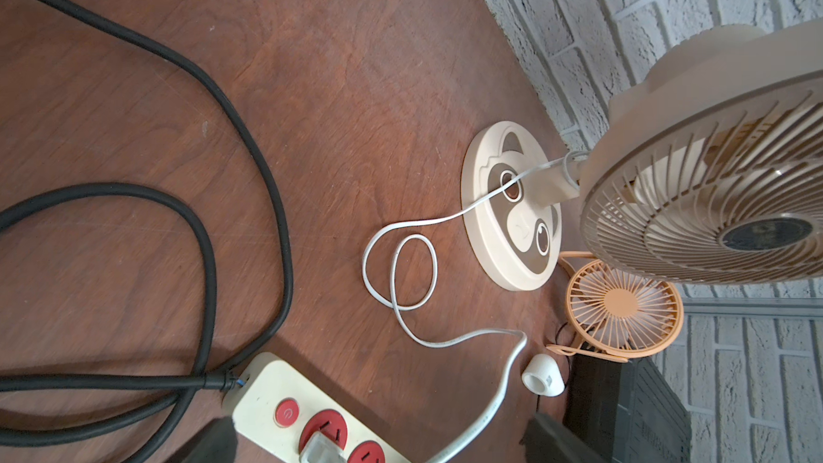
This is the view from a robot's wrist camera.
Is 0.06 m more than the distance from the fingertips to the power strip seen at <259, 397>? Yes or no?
No.
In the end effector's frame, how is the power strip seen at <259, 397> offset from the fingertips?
Left by 0.076 m, down by 0.074 m, forward by 0.070 m.
